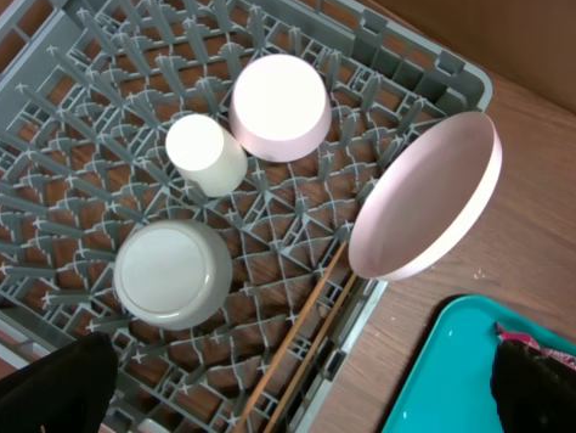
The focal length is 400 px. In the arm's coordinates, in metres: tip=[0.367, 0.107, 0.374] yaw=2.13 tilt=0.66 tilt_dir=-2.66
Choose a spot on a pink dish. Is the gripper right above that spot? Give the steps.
Pink dish: pixel (422, 208)
Going straight down, the gripper lands at: (285, 307)
Error right in the image ≈ 0.130 m
Error up in the image ≈ 0.099 m
Image right, in the arm's axes = (cos(yaw), sin(yaw)) = (cos(2.13), sin(2.13)) = (-0.531, 0.848)
Image up, in the arm's axes = (-sin(yaw), cos(yaw)) = (-0.848, -0.531)
Move = error right × image right + error up × image up = 0.130 × (-0.531, 0.848) + 0.099 × (-0.848, -0.531) = (-0.153, 0.058) m
Goal = tip + move = (0.367, 0.107) + (-0.153, 0.058) = (0.214, 0.165) m
Length of the move = √((-0.153)² + 0.058²) = 0.164 m
Lined up (within 0.02 m)? 0.164 ≥ 0.02, so no
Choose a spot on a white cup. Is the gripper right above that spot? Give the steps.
White cup: pixel (174, 260)
Going straight down, the gripper lands at: (285, 307)
Error right in the image ≈ -0.108 m
Error up in the image ≈ 0.045 m
Image right, in the arm's axes = (cos(yaw), sin(yaw)) = (cos(2.13), sin(2.13)) = (-0.531, 0.848)
Image up, in the arm's axes = (-sin(yaw), cos(yaw)) = (-0.848, -0.531)
Move = error right × image right + error up × image up = -0.108 × (-0.531, 0.848) + 0.045 × (-0.848, -0.531) = (0.019, -0.115) m
Goal = tip + move = (0.367, 0.107) + (0.019, -0.115) = (0.386, -0.008) m
Length of the move = √(0.019² + (-0.115)²) = 0.117 m
Lined up (within 0.02 m)? 0.117 ≥ 0.02, so no
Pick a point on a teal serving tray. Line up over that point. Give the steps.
Teal serving tray: pixel (444, 403)
Going straight down, the gripper lands at: (285, 307)
Error right in the image ≈ 0.185 m
Error up in the image ≈ -0.106 m
Image right, in the arm's axes = (cos(yaw), sin(yaw)) = (cos(2.13), sin(2.13)) = (-0.531, 0.848)
Image up, in the arm's axes = (-sin(yaw), cos(yaw)) = (-0.848, -0.531)
Move = error right × image right + error up × image up = 0.185 × (-0.531, 0.848) + (-0.106) × (-0.848, -0.531) = (-0.008, 0.213) m
Goal = tip + move = (0.367, 0.107) + (-0.008, 0.213) = (0.359, 0.320) m
Length of the move = √((-0.008)² + 0.213²) = 0.213 m
Lined up before the move (within 0.02 m)? 0.213 ≥ 0.02, so no
